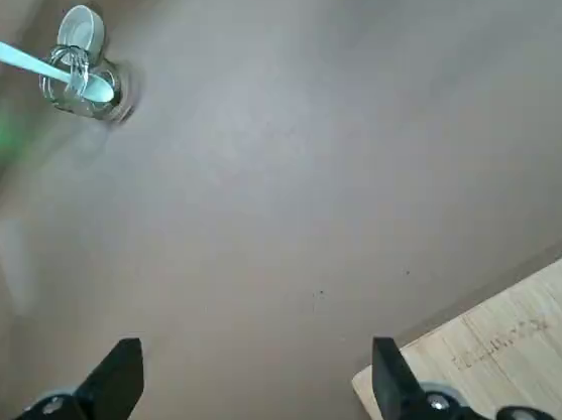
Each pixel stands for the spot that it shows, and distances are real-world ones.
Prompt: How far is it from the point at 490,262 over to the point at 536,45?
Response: about 0.162 meters

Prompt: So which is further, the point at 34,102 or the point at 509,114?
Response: the point at 34,102

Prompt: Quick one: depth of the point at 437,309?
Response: about 0.305 meters

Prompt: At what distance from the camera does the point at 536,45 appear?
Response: about 0.279 meters

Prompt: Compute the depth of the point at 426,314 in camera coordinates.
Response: about 0.309 meters

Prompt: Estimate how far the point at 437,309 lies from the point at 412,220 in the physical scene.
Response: about 0.073 meters

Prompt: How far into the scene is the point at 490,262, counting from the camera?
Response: about 0.288 meters

